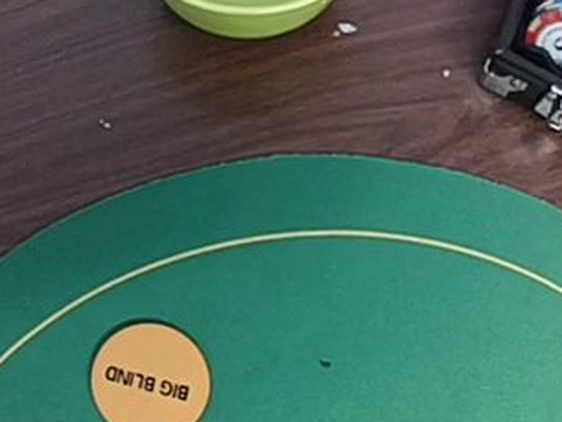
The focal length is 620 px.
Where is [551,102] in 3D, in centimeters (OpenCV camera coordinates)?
(13.0, -5.1, 27.5)

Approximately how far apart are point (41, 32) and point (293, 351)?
0.198m

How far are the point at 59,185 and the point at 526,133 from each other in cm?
22.5

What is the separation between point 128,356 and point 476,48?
0.225 m

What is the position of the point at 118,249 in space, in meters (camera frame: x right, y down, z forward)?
(-0.070, 0.017, 0.262)

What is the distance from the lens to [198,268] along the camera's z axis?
0.261 m

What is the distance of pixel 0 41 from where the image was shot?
0.946 feet

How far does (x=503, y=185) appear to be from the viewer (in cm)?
27.8

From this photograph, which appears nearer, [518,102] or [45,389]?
[45,389]

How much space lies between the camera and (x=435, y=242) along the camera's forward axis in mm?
270

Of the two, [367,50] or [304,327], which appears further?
[367,50]

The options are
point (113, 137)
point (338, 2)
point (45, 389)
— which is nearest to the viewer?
point (45, 389)

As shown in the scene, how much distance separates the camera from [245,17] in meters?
0.248

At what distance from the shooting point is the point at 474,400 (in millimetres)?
251

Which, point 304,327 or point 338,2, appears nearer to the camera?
point 304,327

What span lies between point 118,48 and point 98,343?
0.460 feet

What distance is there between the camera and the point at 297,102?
0.942ft

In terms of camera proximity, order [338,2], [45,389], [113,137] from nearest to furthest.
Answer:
[45,389]
[113,137]
[338,2]

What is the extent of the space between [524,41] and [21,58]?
9.80 inches

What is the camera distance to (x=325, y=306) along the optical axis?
25.9 cm

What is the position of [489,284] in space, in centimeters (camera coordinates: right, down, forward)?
(9.2, 3.4, 26.5)

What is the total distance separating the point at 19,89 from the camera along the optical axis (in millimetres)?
281

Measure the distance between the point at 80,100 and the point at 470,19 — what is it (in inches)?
8.03
